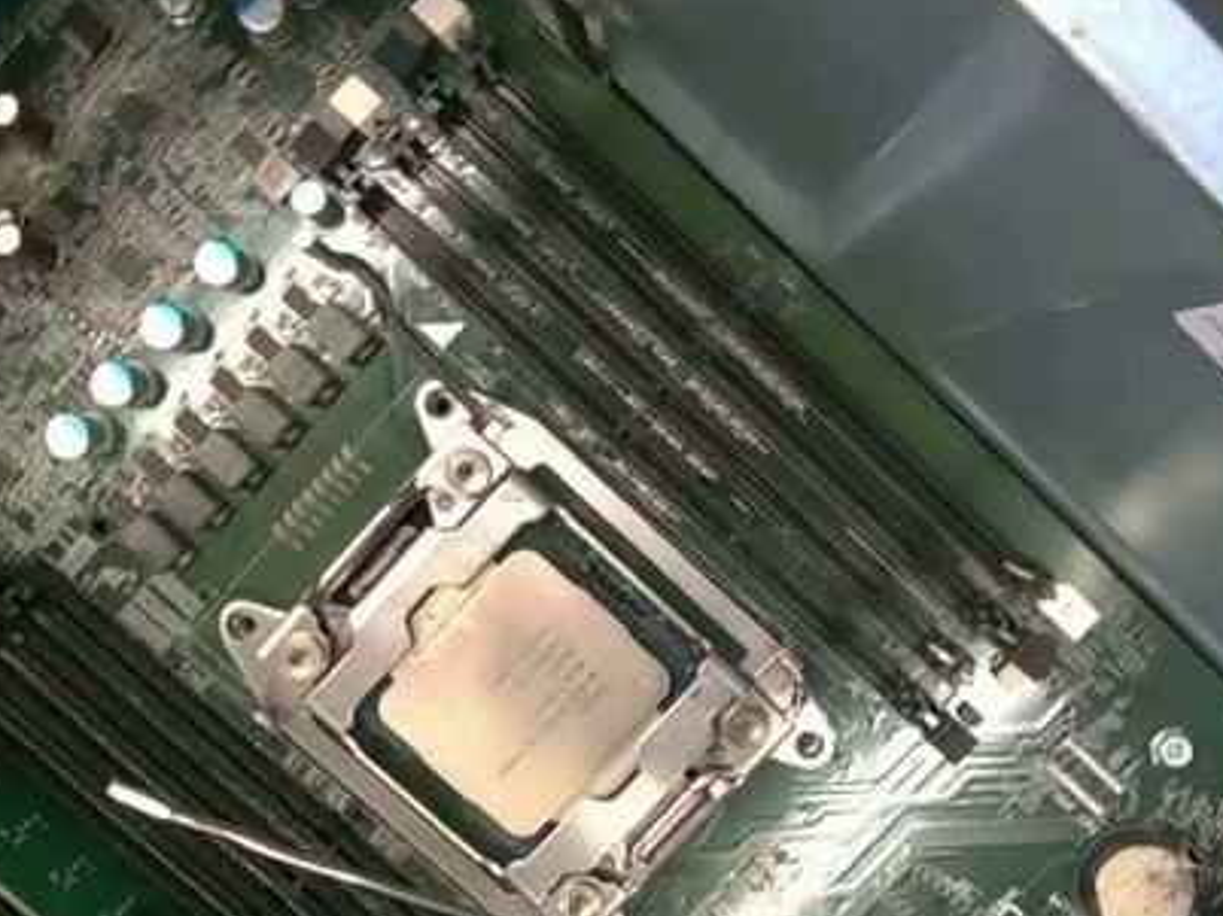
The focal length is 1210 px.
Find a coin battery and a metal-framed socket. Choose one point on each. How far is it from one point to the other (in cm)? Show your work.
Coin battery: at (1136, 887), depth ~ 23.1 cm
Metal-framed socket: at (336, 619), depth ~ 22.8 cm
Gap across the image ~ 16.2 cm
Depth gap = 23.1 - 22.8 = 0.3 cm
Distance = sqrt(gap across the image**2 + depth gap**2) = sqrt(16.2**2 + 0.3**2) = 16.2 cm
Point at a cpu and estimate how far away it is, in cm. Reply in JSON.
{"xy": [546, 704], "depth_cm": 22.4}
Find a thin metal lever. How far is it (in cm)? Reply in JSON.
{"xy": [144, 801], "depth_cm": 22.8}
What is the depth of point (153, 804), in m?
0.228
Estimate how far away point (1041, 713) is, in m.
0.233
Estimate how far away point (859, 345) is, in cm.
22.5
